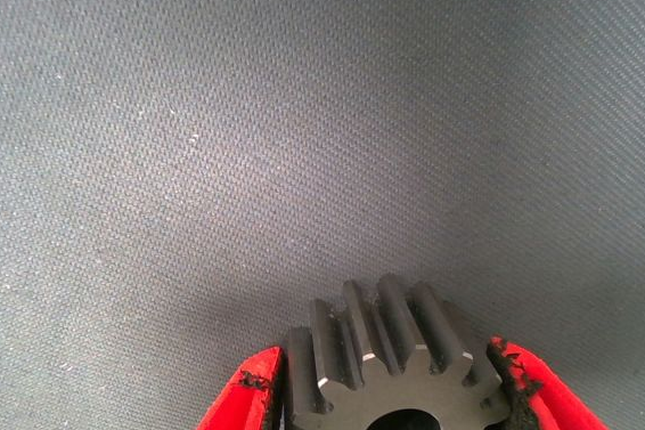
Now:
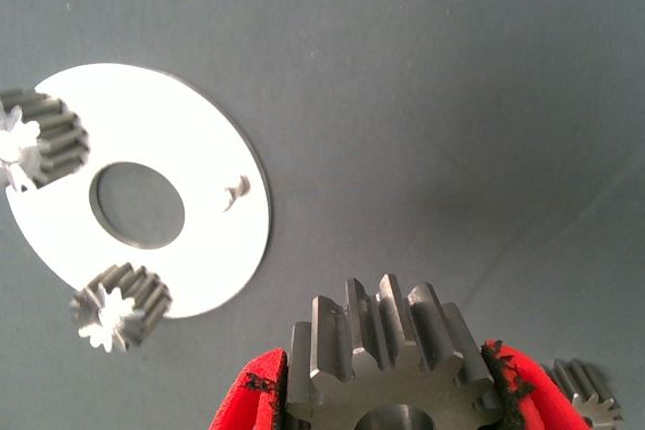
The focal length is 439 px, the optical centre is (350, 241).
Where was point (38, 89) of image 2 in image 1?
out of view
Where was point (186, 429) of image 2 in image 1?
out of view
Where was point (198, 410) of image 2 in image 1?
out of view
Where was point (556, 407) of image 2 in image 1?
on the gripper
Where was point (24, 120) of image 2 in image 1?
out of view
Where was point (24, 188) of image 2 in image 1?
out of view
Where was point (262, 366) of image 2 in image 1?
on the gripper
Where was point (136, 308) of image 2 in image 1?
out of view
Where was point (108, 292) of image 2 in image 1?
out of view
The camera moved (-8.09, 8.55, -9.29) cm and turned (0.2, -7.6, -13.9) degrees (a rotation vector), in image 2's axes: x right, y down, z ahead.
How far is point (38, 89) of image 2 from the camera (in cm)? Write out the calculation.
Same point in image 1: out of view, so can't triangulate
Depth ≈ 19.9 cm
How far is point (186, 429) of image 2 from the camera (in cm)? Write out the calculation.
Same point in image 1: out of view, so can't triangulate
Depth ≈ 29.9 cm
